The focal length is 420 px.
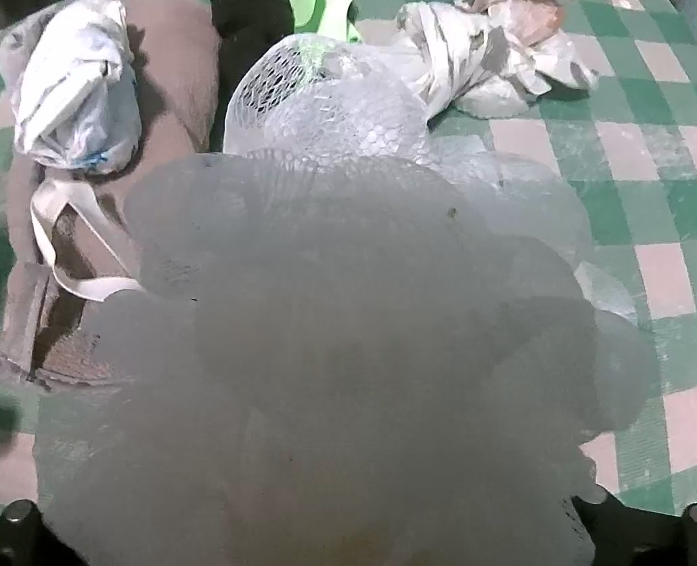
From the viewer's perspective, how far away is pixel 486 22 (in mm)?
151

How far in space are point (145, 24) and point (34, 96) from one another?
9.0cm

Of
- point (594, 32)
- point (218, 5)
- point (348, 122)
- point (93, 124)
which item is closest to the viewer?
point (93, 124)

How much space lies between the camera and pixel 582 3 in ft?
0.648

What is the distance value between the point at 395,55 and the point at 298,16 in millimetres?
62

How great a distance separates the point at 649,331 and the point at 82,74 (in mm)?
230

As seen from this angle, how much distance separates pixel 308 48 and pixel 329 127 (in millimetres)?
35

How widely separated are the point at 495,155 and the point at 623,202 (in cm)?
6.7

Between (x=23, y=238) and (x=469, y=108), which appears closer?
(x=23, y=238)

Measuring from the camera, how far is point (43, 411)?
0.457 ft

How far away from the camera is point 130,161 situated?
0.133 m

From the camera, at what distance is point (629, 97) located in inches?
7.08

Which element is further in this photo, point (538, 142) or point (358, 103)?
point (538, 142)

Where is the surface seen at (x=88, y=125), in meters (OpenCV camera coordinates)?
(-0.081, -0.050, 0.105)

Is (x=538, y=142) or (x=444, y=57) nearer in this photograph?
(x=444, y=57)

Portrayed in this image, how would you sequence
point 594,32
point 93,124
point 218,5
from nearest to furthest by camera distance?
1. point 93,124
2. point 218,5
3. point 594,32

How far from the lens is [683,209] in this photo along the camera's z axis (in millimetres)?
159

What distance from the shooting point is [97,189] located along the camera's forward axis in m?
0.125

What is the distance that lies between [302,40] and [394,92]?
0.132ft

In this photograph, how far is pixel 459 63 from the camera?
152 mm

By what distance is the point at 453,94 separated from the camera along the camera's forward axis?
0.161 meters

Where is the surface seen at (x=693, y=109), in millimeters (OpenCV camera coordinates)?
(205, -109, 171)

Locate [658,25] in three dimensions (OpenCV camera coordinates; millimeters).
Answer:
(212, -184, 188)
